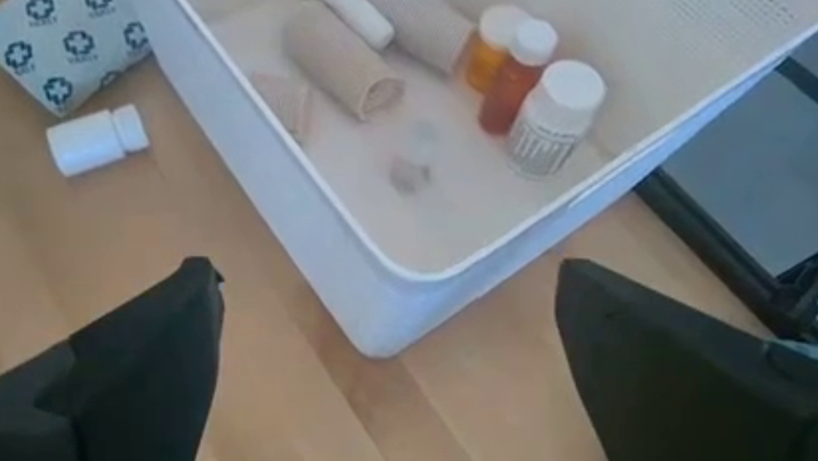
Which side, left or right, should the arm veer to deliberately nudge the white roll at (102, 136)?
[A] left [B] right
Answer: A
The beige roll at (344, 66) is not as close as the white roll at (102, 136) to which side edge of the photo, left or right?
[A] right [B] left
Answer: B
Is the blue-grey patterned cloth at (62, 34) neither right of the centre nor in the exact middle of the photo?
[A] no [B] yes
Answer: B
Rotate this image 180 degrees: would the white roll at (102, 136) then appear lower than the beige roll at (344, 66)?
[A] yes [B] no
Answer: B
